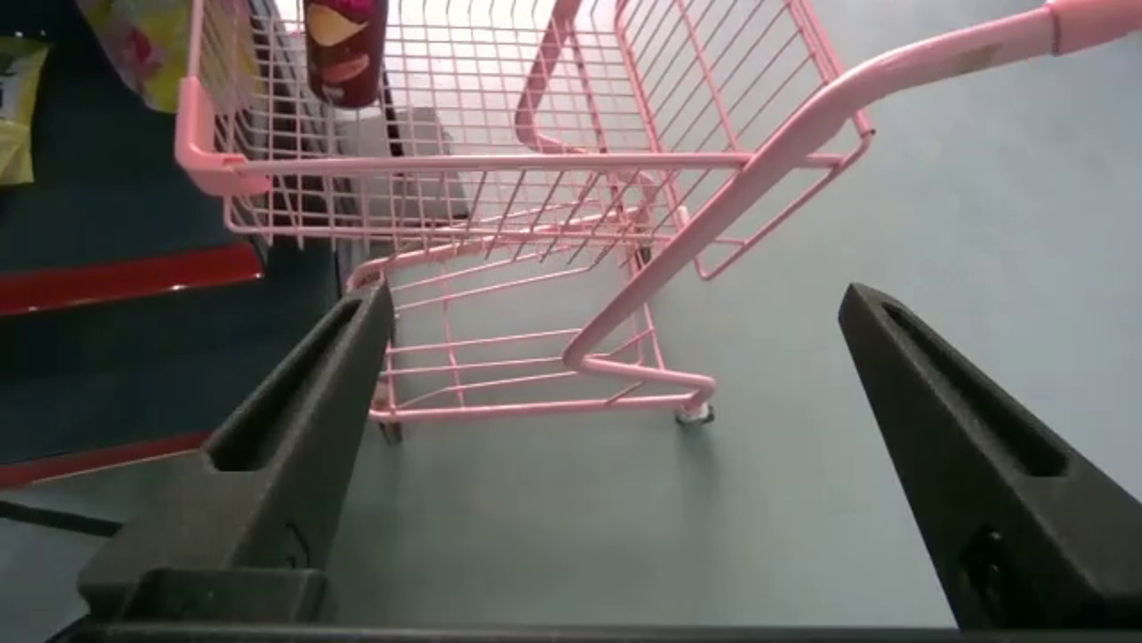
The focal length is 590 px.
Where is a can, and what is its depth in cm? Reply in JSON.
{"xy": [345, 50], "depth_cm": 49.7}
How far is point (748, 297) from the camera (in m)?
1.266
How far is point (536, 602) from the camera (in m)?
0.972
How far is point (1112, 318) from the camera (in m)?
1.426
